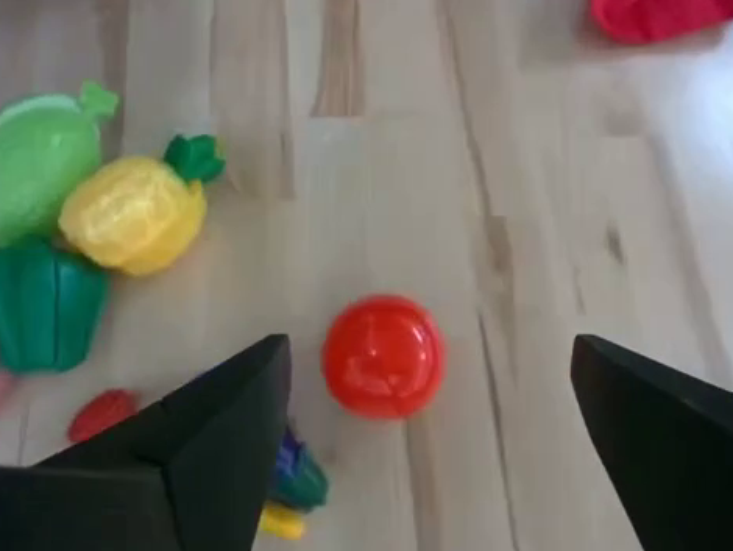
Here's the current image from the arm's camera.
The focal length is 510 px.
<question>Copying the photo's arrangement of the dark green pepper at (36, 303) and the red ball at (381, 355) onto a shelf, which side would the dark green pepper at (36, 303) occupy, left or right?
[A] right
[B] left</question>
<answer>B</answer>
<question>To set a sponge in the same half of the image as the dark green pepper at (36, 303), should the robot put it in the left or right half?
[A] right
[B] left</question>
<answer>B</answer>
